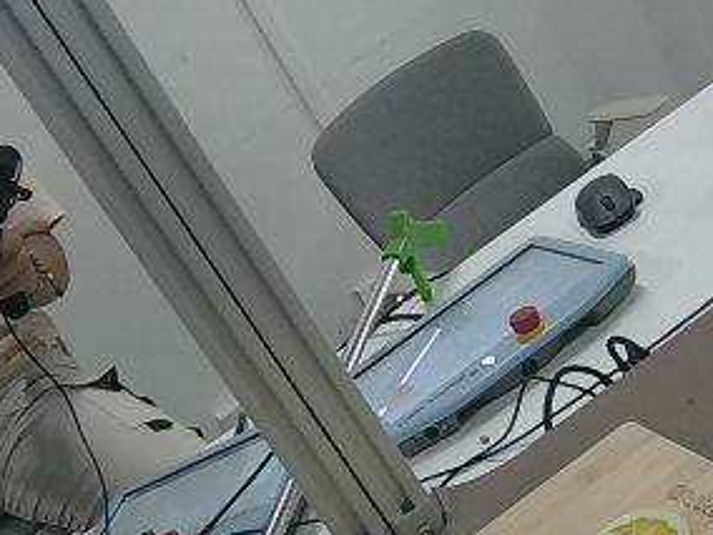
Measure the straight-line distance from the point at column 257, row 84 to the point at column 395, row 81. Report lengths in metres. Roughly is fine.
0.58 metres.
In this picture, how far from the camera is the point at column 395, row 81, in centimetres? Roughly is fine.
211 centimetres.
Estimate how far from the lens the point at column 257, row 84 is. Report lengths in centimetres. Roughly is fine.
261 centimetres.
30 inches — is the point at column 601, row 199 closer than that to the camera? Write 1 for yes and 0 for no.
0
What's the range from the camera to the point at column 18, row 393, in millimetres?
1628 millimetres.
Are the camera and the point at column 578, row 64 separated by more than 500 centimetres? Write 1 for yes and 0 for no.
0
